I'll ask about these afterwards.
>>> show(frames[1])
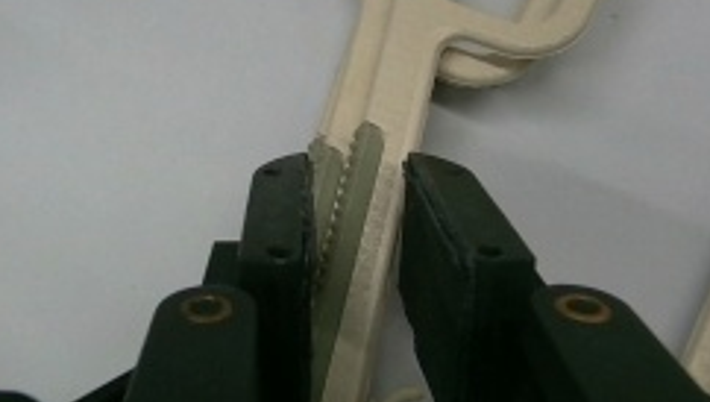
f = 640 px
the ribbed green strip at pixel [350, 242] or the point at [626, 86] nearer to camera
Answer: ribbed green strip at pixel [350, 242]
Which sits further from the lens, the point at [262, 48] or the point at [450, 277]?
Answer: point at [262, 48]
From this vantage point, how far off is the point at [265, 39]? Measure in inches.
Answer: 5.6
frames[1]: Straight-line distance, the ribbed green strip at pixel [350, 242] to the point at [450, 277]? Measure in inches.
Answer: 0.9
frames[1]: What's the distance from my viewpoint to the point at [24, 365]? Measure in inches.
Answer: 5.0
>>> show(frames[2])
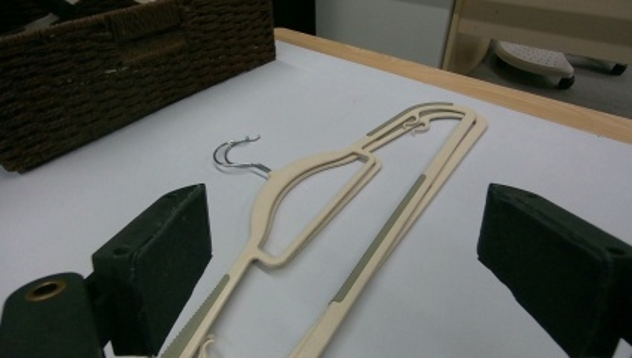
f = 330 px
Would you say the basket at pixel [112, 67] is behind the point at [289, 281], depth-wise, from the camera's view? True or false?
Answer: true
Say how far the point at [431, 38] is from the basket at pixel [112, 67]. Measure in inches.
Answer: 53.8
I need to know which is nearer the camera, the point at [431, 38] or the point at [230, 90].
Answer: point at [230, 90]
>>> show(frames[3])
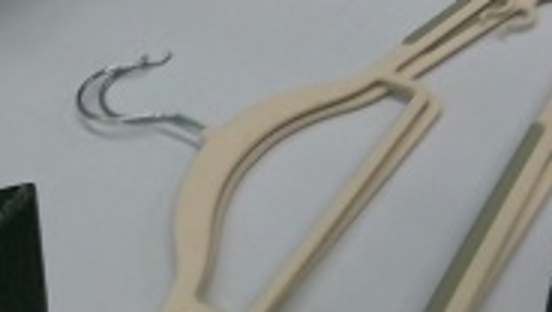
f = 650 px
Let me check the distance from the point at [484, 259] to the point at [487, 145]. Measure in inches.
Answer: 2.5
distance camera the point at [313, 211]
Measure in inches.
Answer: 10.5
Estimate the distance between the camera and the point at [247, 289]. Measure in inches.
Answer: 9.5
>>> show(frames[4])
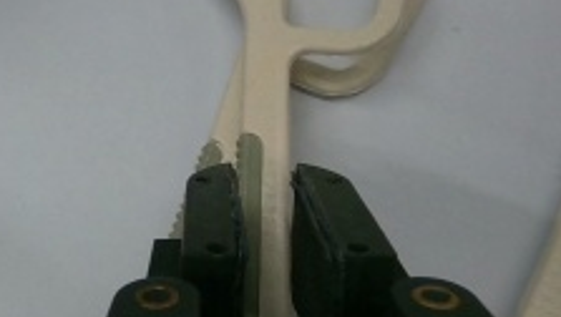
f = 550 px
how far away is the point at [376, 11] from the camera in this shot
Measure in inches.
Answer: 4.9
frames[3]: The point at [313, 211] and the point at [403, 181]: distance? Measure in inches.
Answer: 1.6
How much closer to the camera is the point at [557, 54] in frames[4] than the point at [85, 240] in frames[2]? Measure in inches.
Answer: 5.6
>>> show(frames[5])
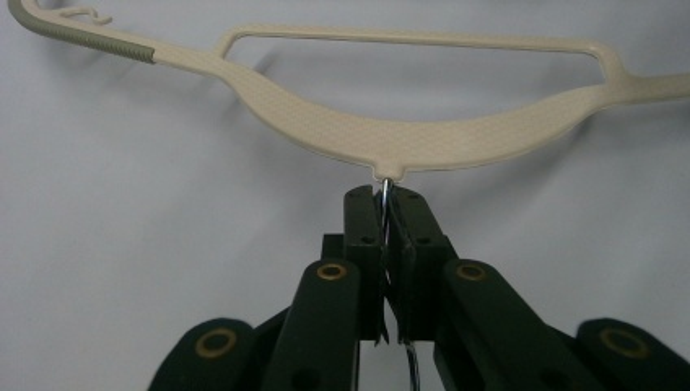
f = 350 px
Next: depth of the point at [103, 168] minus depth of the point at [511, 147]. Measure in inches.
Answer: 2.9
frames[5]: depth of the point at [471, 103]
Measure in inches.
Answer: 5.9
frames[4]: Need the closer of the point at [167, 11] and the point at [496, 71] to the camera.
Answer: point at [496, 71]
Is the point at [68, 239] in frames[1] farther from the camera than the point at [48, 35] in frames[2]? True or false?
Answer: false
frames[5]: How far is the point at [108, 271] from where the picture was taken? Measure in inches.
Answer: 5.8
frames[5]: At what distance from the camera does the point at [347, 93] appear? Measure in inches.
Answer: 6.3
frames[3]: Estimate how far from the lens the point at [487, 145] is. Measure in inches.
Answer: 11.3
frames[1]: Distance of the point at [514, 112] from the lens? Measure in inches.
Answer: 5.0
